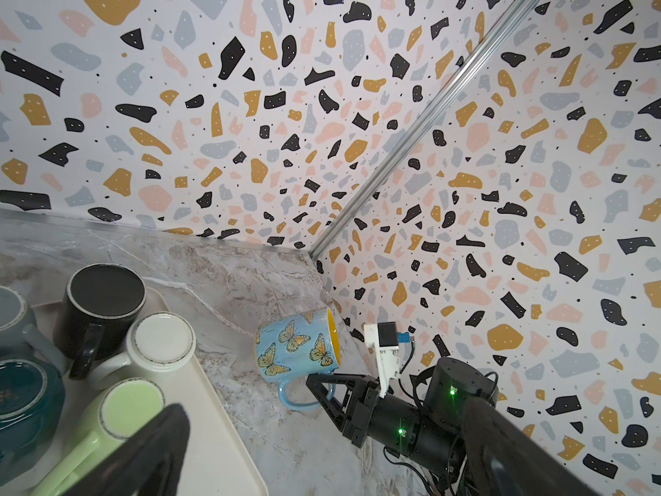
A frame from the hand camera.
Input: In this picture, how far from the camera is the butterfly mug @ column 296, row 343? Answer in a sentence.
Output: Relative to the camera, the butterfly mug @ column 296, row 343 sits at a depth of 37.8 centimetres.
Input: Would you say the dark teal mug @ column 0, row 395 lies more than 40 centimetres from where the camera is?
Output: nope
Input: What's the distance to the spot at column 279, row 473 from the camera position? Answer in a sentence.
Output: From where the picture was taken, the spot at column 279, row 473 is about 41.4 centimetres away.
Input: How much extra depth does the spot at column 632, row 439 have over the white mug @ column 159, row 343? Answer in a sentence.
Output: The additional distance from the camera to the spot at column 632, row 439, beyond the white mug @ column 159, row 343, is 13.9 centimetres.
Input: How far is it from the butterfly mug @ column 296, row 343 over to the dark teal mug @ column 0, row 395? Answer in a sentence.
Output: The direct distance between the butterfly mug @ column 296, row 343 and the dark teal mug @ column 0, row 395 works out to 27.1 centimetres.
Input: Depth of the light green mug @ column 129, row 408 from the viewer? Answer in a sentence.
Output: In this image, the depth of the light green mug @ column 129, row 408 is roughly 26.5 centimetres.
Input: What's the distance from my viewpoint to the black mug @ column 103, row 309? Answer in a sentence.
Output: Along the camera's viewing axis, the black mug @ column 103, row 309 is 31.2 centimetres out.
